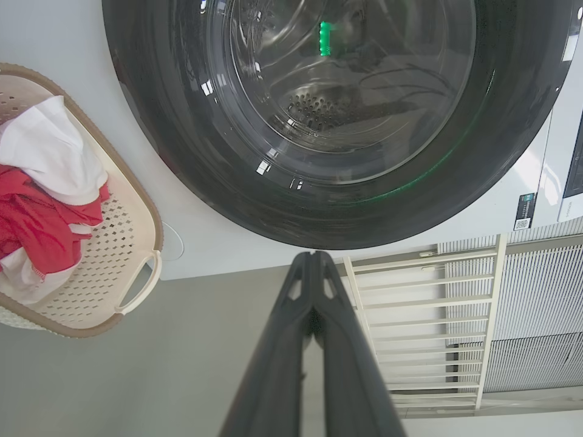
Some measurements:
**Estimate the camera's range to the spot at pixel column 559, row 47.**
263 millimetres

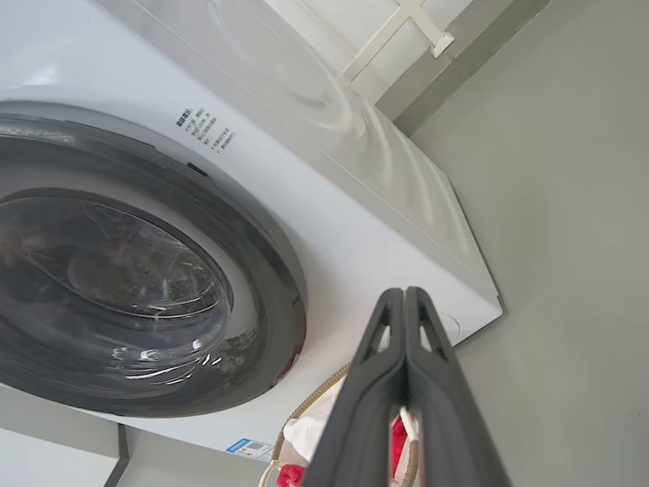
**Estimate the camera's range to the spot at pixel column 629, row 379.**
402 millimetres

